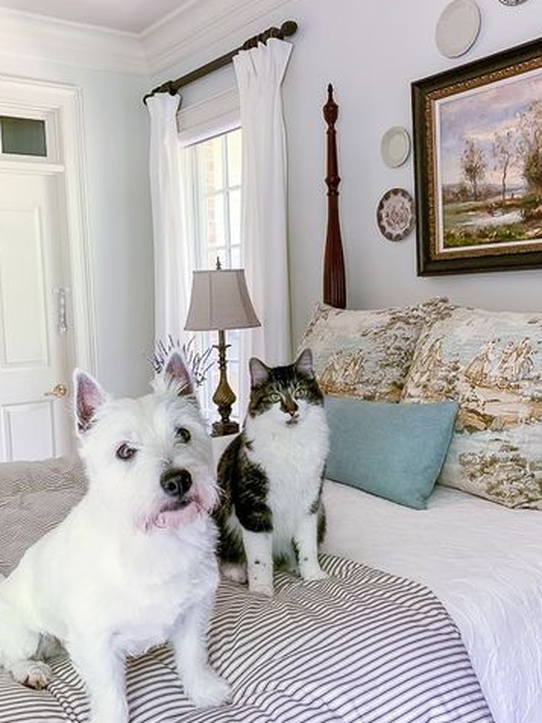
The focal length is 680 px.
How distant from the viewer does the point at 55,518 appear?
1764 millimetres

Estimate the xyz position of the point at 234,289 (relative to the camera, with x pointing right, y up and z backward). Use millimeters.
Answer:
(-157, 308, -2934)

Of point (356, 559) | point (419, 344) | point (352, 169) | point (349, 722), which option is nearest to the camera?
point (349, 722)

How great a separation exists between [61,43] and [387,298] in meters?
2.50

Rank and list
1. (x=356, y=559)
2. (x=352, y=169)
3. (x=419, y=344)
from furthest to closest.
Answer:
1. (x=352, y=169)
2. (x=419, y=344)
3. (x=356, y=559)

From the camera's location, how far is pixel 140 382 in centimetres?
434

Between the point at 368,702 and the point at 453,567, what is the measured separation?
41 centimetres

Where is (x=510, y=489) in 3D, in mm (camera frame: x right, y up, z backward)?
(580, -311, -1668)

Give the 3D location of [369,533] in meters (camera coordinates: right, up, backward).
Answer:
(0.22, -0.39, -1.56)

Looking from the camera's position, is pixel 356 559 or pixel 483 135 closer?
pixel 356 559

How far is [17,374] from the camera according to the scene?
3.93 meters

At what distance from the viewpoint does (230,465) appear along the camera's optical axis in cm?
155

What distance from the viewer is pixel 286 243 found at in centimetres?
328

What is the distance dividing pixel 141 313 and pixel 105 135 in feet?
3.57

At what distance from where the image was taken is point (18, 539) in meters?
1.62

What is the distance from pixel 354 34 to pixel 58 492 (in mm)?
2225

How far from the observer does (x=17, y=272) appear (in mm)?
3937

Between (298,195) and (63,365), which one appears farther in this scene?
(63,365)

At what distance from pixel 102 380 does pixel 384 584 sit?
3130 millimetres

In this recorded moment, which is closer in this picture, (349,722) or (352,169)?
(349,722)

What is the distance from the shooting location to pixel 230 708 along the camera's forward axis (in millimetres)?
955

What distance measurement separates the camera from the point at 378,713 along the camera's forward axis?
0.97m

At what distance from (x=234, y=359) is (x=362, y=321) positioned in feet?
5.86
